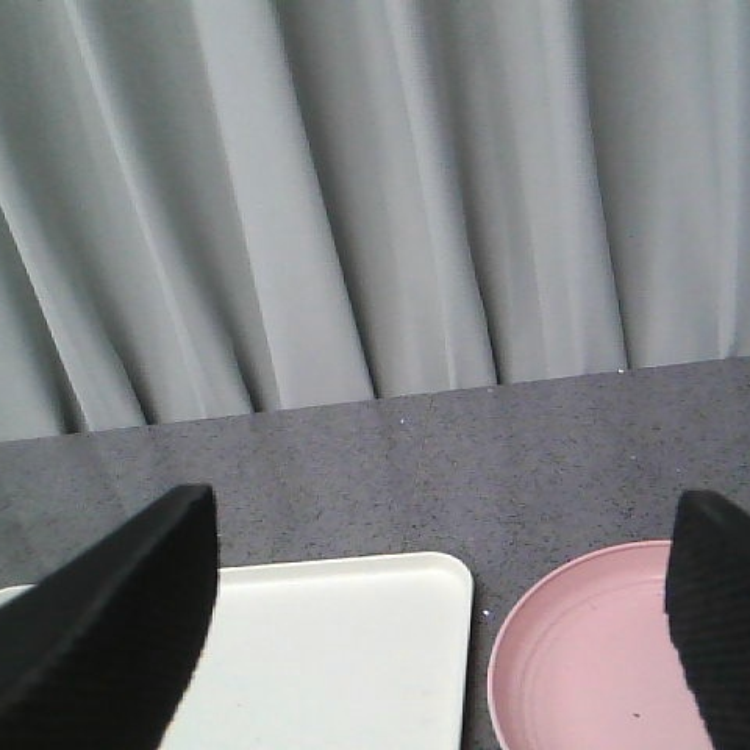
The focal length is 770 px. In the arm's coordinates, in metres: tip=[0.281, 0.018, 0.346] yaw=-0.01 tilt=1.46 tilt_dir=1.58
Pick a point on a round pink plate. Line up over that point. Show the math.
Round pink plate: at (583, 671)
Going straight down, the gripper lands: below the picture
Offset right in the picture ≈ 0.029 m
Offset up in the picture ≈ 0.211 m
Picture right, in the arm's axes = (cos(yaw), sin(yaw)) = (cos(-0.01), sin(-0.01)) = (1.000, -0.010)
Picture up, in the arm's axes = (-sin(yaw), cos(yaw)) = (0.010, 1.000)
Move = offset right · picture right + offset up · picture up = 0.029 · (1.000, -0.010) + 0.211 · (0.010, 1.000) = (0.031, 0.211) m
Goal = tip + move = (0.281, 0.018) + (0.031, 0.211) = (0.312, 0.229) m
Length of the move = √(0.031² + 0.211²) = 0.213 m
Lined up to begin with (within 0.02 m)? 0.213 ≥ 0.02, so no
